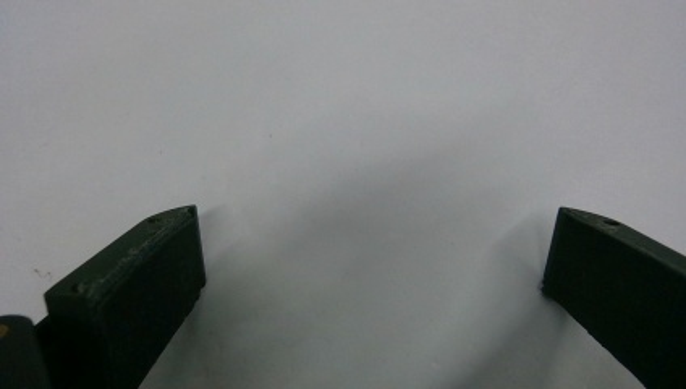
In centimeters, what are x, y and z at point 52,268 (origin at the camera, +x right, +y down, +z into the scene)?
(-8.5, 2.2, 10.2)

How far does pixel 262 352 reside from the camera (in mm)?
92

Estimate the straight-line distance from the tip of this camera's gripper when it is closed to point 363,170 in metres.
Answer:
0.016

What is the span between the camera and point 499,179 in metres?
0.112

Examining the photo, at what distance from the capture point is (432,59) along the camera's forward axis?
135 mm

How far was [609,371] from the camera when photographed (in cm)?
8.9

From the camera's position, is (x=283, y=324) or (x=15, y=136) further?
(x=15, y=136)

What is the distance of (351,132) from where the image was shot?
4.77 inches

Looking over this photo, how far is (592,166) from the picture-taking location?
4.48 inches

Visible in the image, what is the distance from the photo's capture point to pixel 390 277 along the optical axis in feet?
0.327

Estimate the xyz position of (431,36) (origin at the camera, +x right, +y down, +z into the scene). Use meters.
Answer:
(0.035, -0.064, 0.141)

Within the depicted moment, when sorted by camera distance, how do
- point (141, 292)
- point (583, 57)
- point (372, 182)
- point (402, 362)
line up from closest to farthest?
point (141, 292), point (402, 362), point (372, 182), point (583, 57)

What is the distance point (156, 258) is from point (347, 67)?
9.8 cm

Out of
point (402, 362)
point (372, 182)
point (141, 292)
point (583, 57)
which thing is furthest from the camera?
point (583, 57)

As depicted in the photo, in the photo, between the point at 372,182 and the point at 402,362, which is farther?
the point at 372,182

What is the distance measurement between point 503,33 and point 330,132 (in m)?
0.084

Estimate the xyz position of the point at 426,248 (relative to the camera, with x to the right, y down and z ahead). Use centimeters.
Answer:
(2.4, 1.6, 10.3)

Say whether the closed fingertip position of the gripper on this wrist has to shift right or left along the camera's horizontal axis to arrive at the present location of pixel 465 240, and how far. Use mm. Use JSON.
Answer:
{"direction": "right", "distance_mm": 27}

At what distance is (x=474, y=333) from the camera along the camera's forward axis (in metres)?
0.093

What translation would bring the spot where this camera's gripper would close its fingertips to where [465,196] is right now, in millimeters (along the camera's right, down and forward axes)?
(29, -7, -4)

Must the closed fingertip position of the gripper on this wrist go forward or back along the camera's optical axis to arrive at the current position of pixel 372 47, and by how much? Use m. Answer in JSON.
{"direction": "forward", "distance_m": 0.025}

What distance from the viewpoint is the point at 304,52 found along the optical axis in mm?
138

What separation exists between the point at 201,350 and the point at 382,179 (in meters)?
0.071

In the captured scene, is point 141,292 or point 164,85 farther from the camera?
point 164,85

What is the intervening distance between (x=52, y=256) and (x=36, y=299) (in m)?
0.012

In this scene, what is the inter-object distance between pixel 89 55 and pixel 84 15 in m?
0.026
